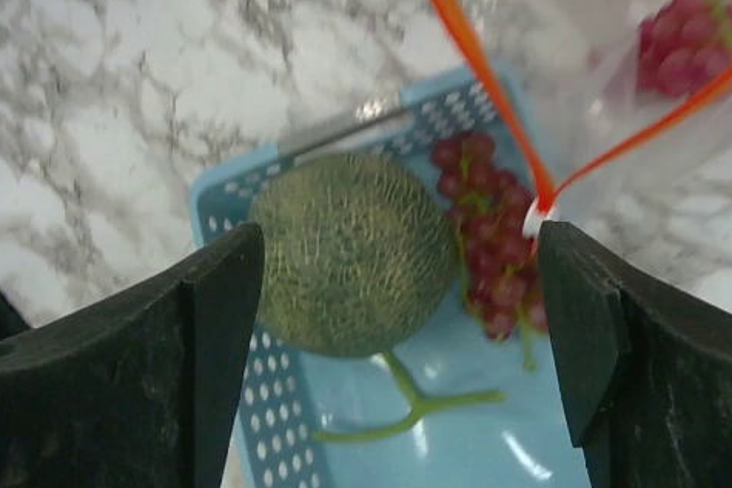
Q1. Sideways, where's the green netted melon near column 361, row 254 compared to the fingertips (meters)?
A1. About 0.025 meters to the left.

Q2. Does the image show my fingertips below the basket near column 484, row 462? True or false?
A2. False.

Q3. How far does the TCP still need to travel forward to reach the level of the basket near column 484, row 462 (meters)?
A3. 0.009 meters.

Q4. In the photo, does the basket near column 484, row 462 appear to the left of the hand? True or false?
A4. False.

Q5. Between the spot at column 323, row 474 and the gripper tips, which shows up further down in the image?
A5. The spot at column 323, row 474 is further down in the image.

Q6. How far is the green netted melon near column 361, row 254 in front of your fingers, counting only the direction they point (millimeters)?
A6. 72 millimeters from the fingertips.

